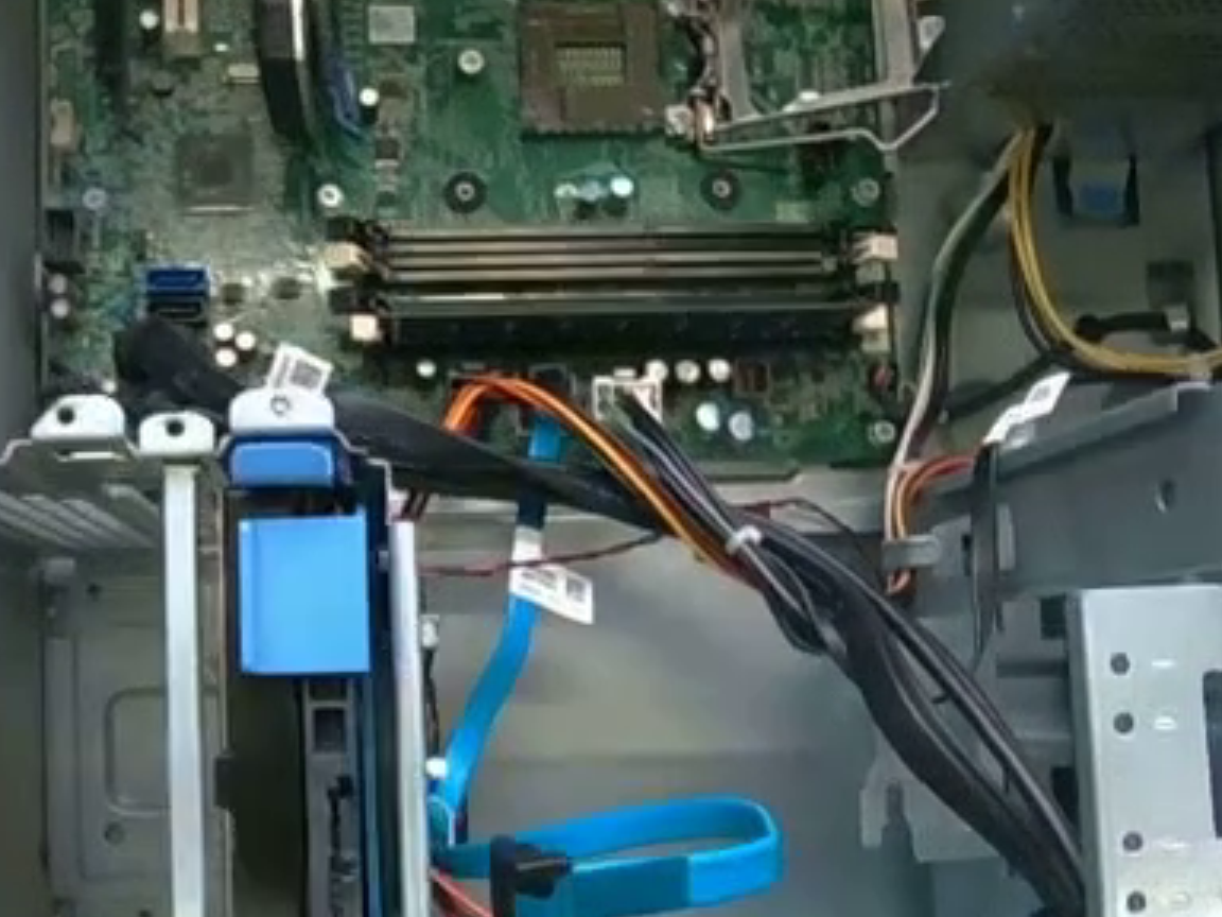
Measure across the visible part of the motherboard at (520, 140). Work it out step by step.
Physical size ≈ 24.3 cm
Edge pixels: (46, 140), (902, 140)
Apparent size = 902 - 46 = 856 px
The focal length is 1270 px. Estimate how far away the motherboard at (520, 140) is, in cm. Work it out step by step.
Depth = focal length × physical size / apparent size = 1270 × 24.3 / 856 = 36.1 cm
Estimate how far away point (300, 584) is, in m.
0.214
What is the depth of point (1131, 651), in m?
0.216
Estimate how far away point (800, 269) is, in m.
0.363
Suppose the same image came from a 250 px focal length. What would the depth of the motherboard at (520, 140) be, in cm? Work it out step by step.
Depth = focal length × physical size / apparent size = 250 × 24.3 / 856 = 7.1 cm
